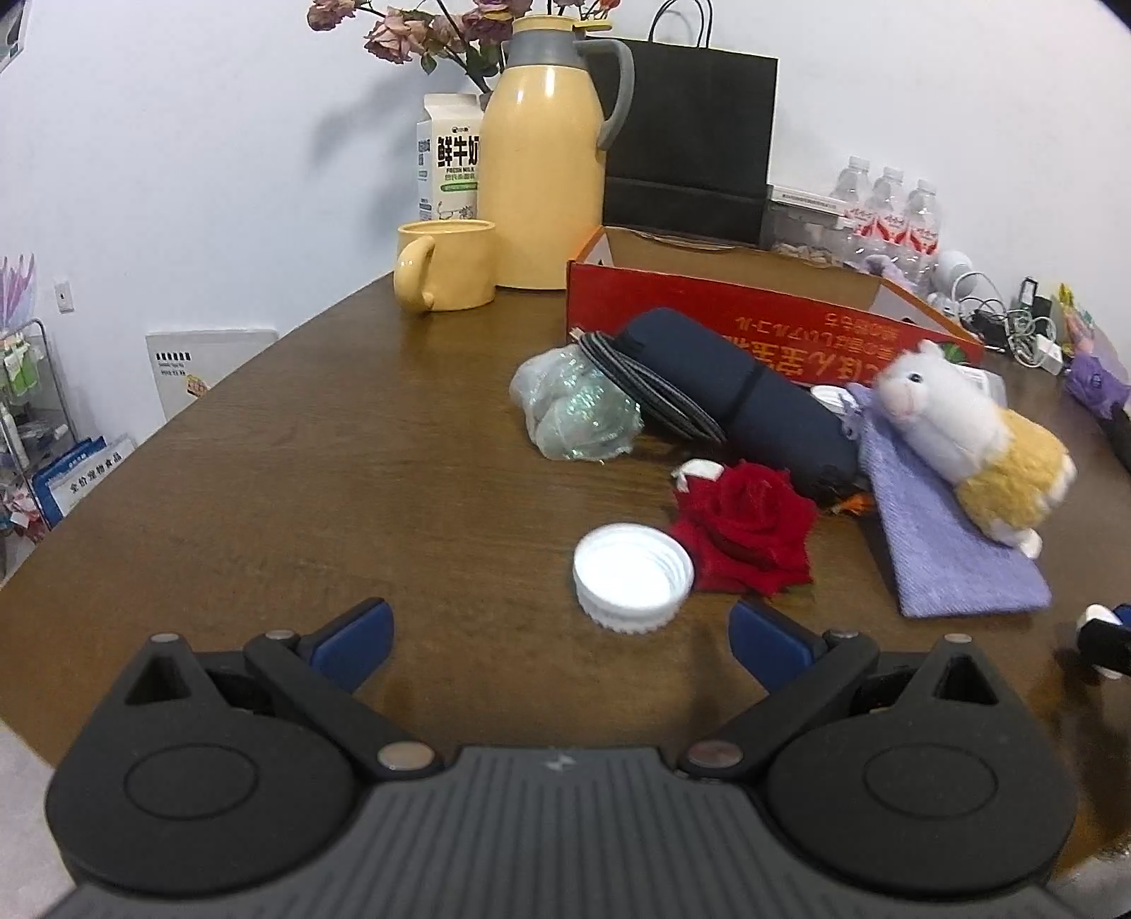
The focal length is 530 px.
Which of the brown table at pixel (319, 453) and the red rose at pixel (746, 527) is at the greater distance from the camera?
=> brown table
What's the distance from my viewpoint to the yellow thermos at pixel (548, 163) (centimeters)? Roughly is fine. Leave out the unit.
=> 46
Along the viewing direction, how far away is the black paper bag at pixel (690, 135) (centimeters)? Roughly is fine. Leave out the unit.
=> 55
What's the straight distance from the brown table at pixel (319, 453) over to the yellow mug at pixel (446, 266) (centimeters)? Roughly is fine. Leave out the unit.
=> 25
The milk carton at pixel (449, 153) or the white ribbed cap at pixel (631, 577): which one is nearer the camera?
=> white ribbed cap
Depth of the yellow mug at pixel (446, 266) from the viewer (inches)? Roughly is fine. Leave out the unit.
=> 17
